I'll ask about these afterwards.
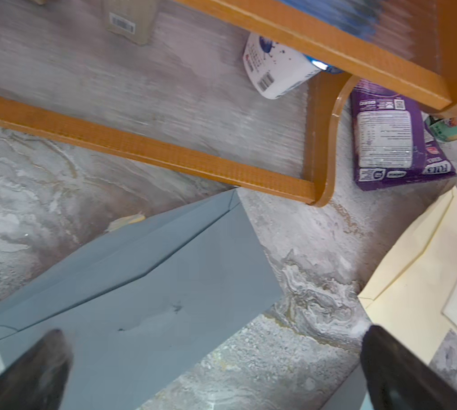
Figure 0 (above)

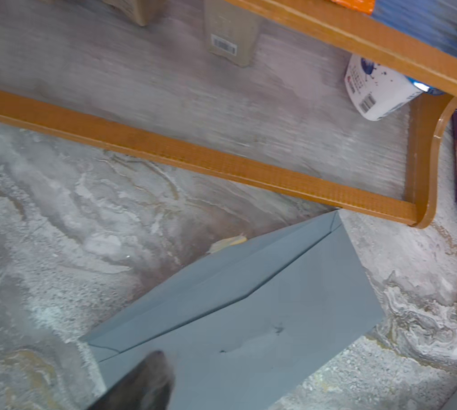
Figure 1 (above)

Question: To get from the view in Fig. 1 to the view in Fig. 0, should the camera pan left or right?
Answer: right

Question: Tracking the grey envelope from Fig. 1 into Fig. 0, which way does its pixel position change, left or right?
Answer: left

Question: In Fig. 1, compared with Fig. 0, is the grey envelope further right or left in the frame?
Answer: right

